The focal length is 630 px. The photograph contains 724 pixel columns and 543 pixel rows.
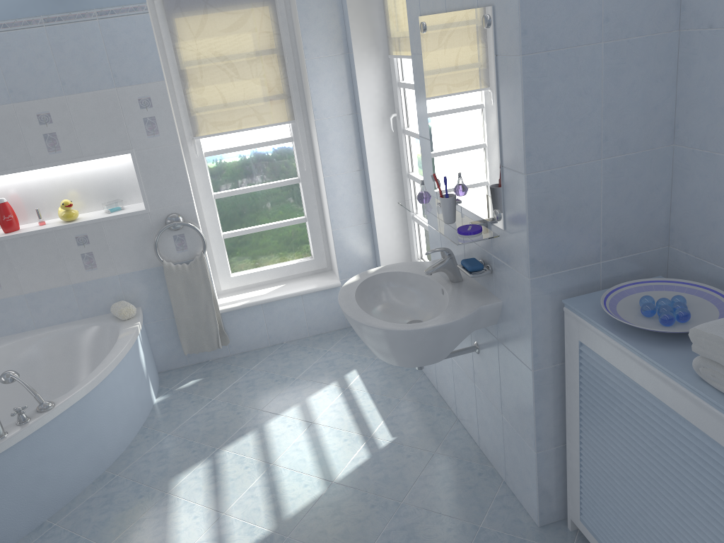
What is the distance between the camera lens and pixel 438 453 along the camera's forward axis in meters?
2.79

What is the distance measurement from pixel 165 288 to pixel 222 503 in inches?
57.4

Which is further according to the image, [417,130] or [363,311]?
[417,130]

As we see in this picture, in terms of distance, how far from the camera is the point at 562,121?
5.95 ft

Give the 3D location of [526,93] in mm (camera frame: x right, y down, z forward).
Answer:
(460, -498, 1756)

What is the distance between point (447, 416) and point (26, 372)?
230 centimetres

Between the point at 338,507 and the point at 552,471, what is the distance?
873 millimetres

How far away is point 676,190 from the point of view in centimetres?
196

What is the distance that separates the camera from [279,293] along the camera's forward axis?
389 centimetres

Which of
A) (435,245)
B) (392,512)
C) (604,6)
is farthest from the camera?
(435,245)

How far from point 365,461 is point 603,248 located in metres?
1.44

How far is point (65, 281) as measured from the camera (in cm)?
352

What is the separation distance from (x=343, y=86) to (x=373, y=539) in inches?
94.2

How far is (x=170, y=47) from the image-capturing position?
3.44 meters

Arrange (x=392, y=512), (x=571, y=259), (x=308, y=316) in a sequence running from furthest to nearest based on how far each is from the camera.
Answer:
(x=308, y=316)
(x=392, y=512)
(x=571, y=259)

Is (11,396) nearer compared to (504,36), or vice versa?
(504,36)

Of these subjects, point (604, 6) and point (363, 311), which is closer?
point (604, 6)

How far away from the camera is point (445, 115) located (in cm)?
232

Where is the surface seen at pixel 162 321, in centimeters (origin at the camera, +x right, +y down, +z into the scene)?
(-119, 30, 374)

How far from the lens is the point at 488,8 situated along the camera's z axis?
1.82 metres

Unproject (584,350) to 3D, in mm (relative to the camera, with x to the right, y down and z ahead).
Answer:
(681, 241, 1920)

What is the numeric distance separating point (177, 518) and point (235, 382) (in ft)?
3.47

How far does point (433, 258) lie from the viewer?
284cm
